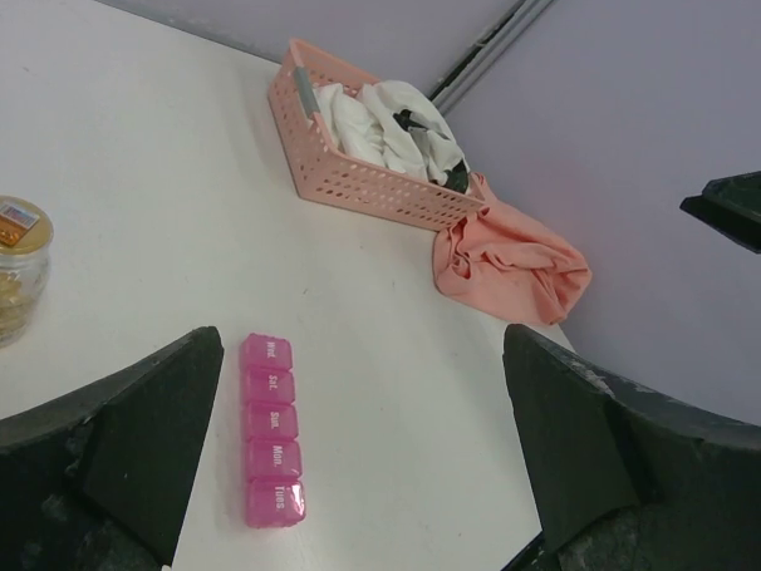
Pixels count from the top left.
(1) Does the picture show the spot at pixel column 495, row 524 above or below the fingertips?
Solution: Below.
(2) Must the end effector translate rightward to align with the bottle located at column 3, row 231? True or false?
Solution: False.
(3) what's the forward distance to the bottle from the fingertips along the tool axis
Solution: ~9.1 centimetres.
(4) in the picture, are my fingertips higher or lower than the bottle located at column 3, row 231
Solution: Lower.
